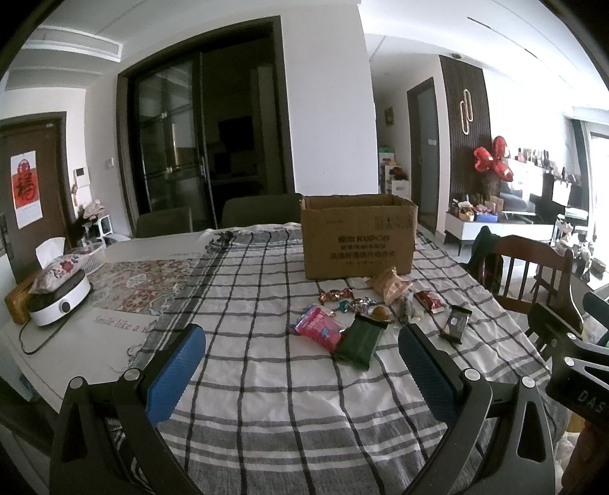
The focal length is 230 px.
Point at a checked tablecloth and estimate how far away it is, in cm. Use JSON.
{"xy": [267, 381], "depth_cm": 26.4}
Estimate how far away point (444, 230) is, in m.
2.465
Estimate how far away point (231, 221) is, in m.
0.973
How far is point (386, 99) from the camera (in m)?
3.483
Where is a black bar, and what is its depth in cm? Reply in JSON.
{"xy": [456, 324], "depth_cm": 30.0}
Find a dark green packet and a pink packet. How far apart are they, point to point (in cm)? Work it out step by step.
Dark green packet: at (362, 341), depth ≈ 30.2 cm
Pink packet: at (318, 331), depth ≈ 31.3 cm
Gap in the image plane ≈ 6.2 cm
Depth gap = 31.3 − 30.2 = 1.1 cm
Total distance = √(gap in the image plane² + depth gap²) = √(6.2² + 1.1²) = 6.3 cm
